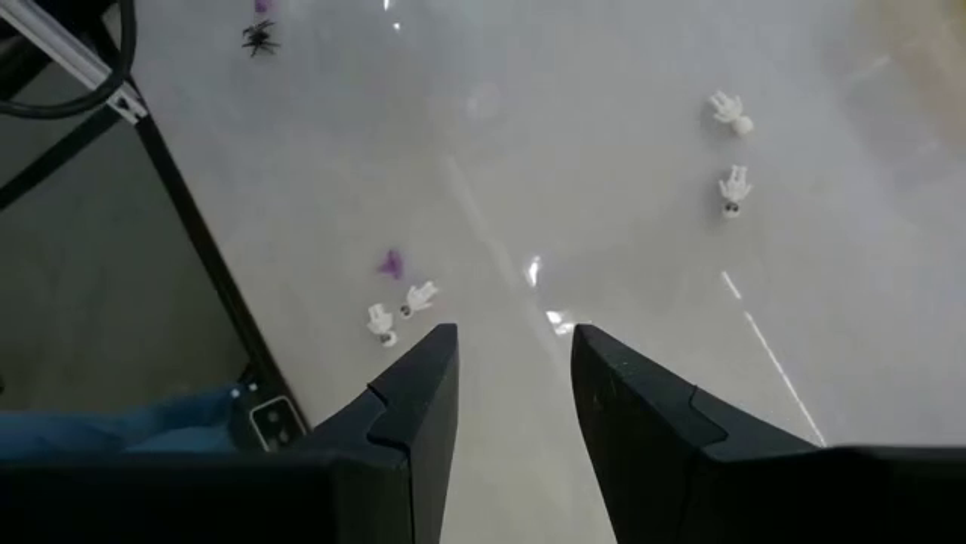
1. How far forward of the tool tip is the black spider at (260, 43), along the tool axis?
Approximately 14.2 in.
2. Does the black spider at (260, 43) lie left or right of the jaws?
Left.
